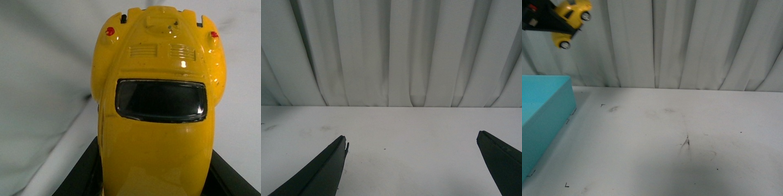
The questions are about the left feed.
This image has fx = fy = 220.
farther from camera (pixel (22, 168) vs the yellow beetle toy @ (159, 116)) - pixel (22, 168)
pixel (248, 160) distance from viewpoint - 0.318 meters
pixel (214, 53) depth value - 0.075 meters
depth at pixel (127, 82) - 0.068 meters
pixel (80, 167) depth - 0.072 meters
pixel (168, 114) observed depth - 0.066 meters
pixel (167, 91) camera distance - 0.066 meters
